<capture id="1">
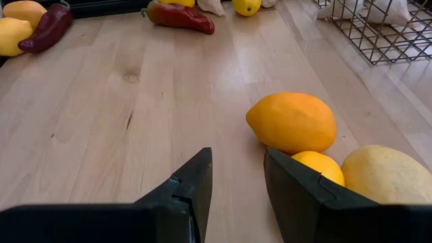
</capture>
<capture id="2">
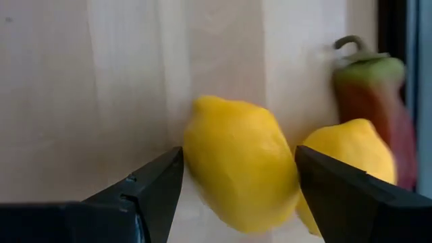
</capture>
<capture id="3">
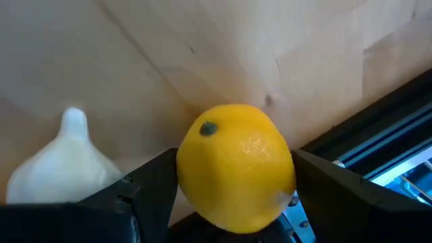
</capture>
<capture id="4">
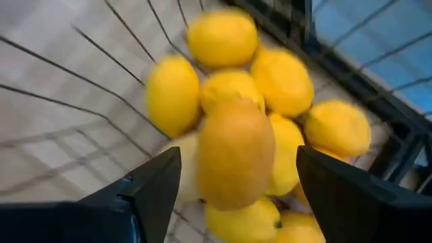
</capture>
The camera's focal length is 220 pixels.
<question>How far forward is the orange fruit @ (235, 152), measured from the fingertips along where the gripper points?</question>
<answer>1.3 cm.</answer>
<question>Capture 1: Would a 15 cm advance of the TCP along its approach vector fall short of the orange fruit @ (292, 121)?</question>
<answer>No.</answer>
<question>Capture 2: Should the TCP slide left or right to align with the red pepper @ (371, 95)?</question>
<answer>Right.</answer>
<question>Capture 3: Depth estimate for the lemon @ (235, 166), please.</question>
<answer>7.9 cm.</answer>
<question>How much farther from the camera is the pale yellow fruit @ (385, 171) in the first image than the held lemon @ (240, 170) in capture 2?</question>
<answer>6.2 cm.</answer>
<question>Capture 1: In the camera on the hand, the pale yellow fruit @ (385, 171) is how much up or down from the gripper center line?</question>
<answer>Down: 2.8 cm.</answer>
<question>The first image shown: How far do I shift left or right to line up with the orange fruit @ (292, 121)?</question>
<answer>Right: 5.3 cm.</answer>
